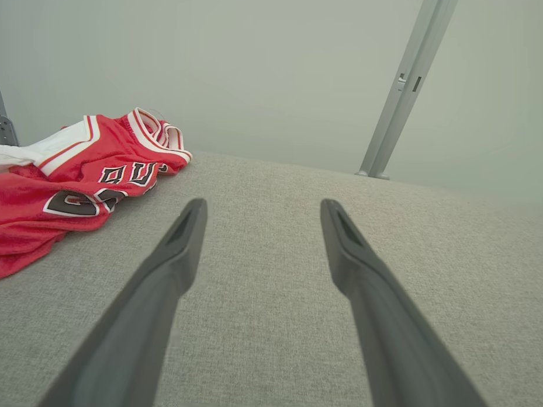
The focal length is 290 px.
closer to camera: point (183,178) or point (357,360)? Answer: Point (357,360)
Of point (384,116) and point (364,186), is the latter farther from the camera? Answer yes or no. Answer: No
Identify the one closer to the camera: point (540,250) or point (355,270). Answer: Point (355,270)
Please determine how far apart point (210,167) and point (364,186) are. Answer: 9.1 inches
